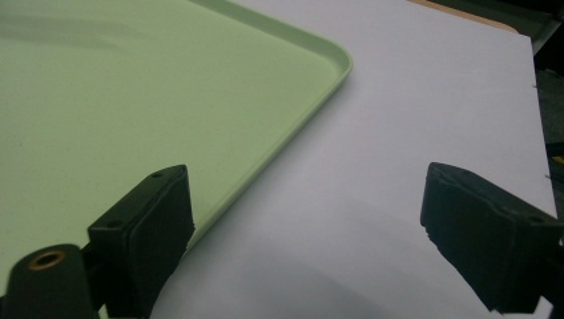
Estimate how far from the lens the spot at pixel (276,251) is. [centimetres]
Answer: around 12.8 centimetres
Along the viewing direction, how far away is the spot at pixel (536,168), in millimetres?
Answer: around 188 millimetres
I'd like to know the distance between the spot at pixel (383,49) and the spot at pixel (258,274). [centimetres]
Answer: around 23.4 centimetres
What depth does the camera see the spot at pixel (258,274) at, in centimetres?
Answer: around 12.1 centimetres
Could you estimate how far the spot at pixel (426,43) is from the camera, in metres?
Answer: around 0.288 metres
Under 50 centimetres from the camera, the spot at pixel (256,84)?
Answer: yes
